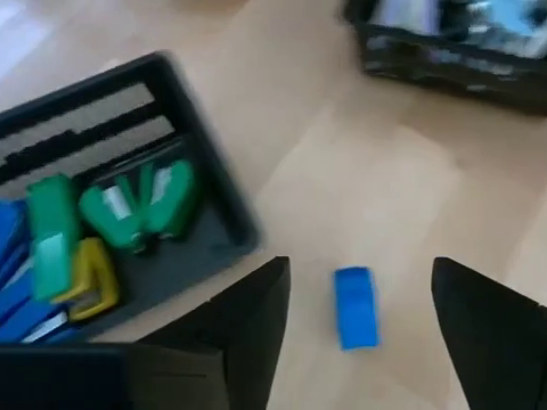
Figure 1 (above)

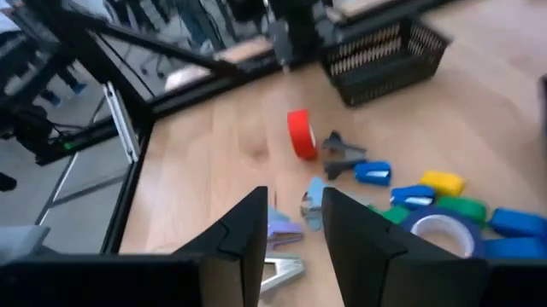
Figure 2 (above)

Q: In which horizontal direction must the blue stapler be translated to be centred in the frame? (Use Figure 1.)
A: right
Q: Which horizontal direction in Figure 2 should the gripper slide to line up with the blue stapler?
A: right
